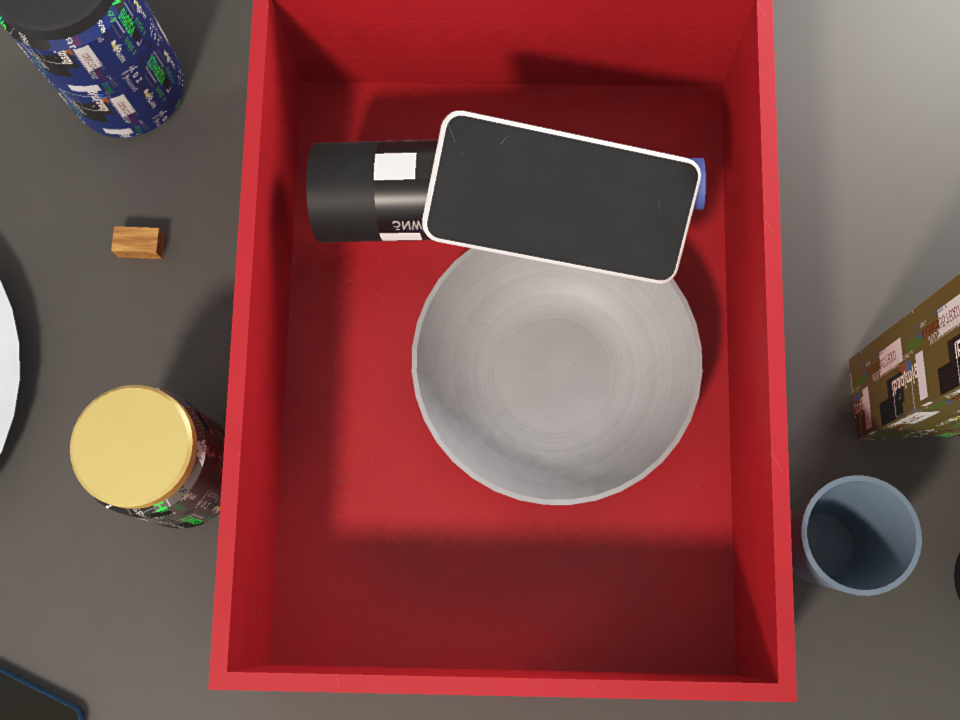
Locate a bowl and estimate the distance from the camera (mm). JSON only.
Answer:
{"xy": [554, 375], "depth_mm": 769}

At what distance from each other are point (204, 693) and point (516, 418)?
254mm

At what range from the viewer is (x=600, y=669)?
0.734m

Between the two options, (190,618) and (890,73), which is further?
(890,73)

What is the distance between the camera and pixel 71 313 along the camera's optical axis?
2.596 feet

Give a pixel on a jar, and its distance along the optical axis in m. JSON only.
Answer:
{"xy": [150, 456], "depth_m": 0.651}

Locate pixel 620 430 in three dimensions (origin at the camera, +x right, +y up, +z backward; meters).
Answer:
(0.087, -0.044, -0.755)

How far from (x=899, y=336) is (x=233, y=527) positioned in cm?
37.9

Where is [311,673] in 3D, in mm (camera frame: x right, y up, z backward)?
(-87, -161, -625)

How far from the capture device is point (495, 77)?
80.7cm

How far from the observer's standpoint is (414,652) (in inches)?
29.06

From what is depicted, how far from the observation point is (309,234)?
79.7cm

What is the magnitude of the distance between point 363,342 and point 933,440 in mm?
365

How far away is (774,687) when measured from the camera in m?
0.617

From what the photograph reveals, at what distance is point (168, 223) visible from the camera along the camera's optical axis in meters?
0.803

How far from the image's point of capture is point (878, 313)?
78.1 cm

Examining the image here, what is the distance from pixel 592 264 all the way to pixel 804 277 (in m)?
0.171

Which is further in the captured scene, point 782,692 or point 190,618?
point 190,618

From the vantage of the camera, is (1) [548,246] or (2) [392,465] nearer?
(1) [548,246]
